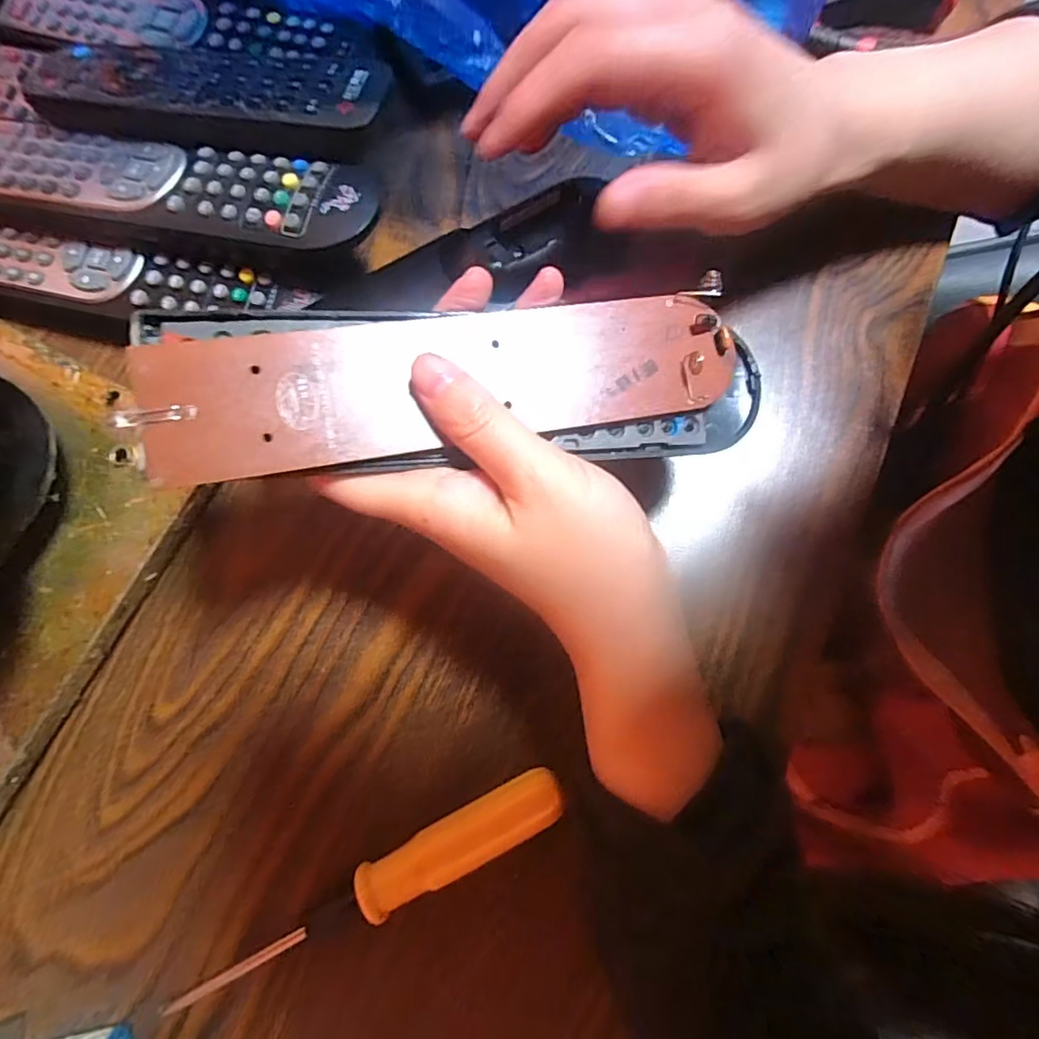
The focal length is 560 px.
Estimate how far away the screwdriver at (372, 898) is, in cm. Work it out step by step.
Edge pixels: (162, 1010), (560, 787)
True span across the view ≈ 16.9 cm
Apparent span = √((560 − 162)² + (1010 − 787)²) = 456 px
Distance from the camera = focal length × true span / apparent span = 560 × 16.9 / 456 = 20.8 cm
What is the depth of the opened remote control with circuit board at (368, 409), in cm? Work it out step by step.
Edge pixels: (115, 417), (758, 372)
True span across the view ≈ 20.2 cm
Apparent span = √((758 − 115)² + (417 − 372)²) = 645 px
Distance from the camera = focal length × true span / apparent span = 560 × 20.2 / 645 = 17.5 cm
